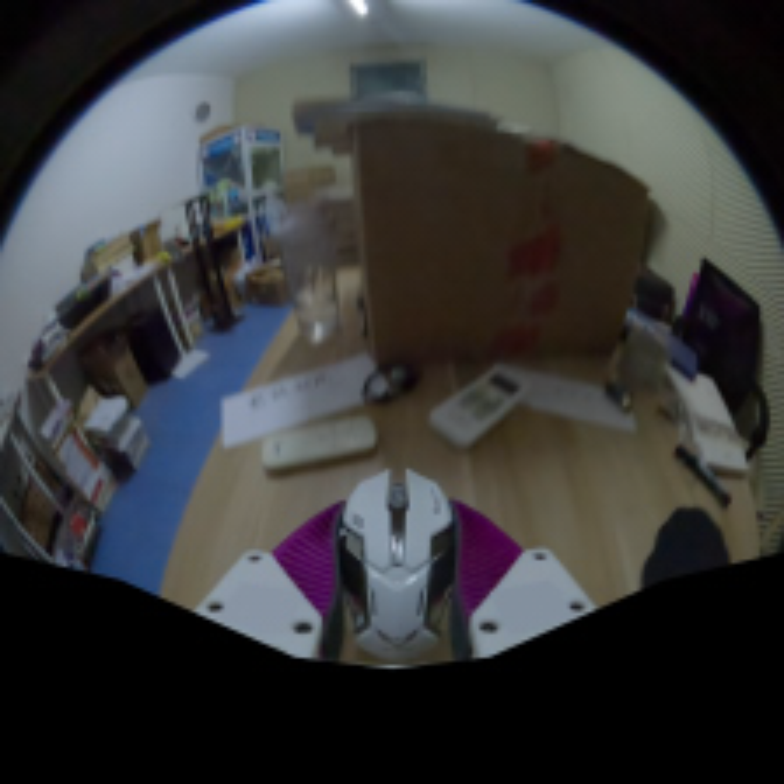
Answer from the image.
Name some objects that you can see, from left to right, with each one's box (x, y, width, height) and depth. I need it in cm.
white paper sheet: [220, 354, 154, 94]; 36.8 cm
cardboard box: [245, 270, 45, 34]; 233.3 cm
white remote control: [262, 416, 116, 53]; 30.9 cm
cardboard box: [284, 164, 52, 39]; 242.5 cm
clear glass: [290, 266, 50, 77]; 45.2 cm
cardboard box: [354, 116, 294, 248]; 30.3 cm
white remote control: [430, 364, 95, 84]; 32.2 cm
white paper sheet: [514, 368, 123, 66]; 36.1 cm

